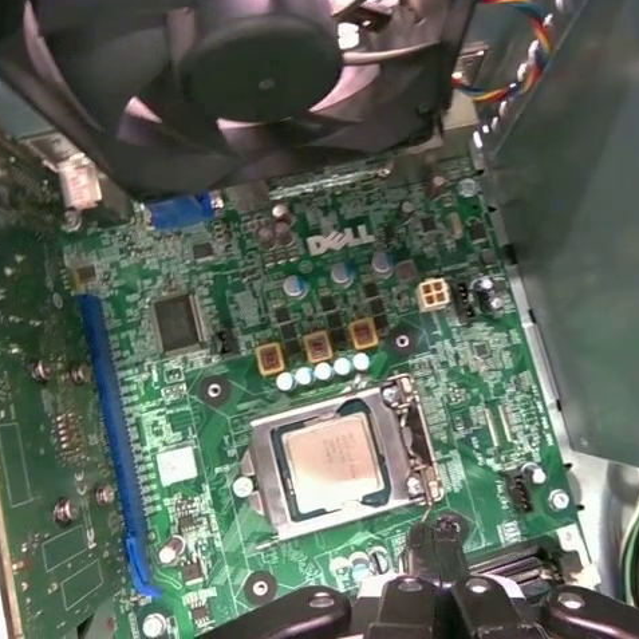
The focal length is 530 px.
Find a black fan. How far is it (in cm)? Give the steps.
Location: (185, 93)
Edges: (26, 97), (449, 97)
Span in pixels = 449 - 26 = 423 px
Actual span ≈ 10.0 cm
Depth = focal length · actual span / span in pixels = 530 · 10.0 / 423 = 12.5 cm
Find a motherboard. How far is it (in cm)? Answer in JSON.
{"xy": [295, 367], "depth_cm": 20.6}
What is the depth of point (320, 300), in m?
0.211
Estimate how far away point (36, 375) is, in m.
0.152
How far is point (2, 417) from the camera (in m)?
0.134
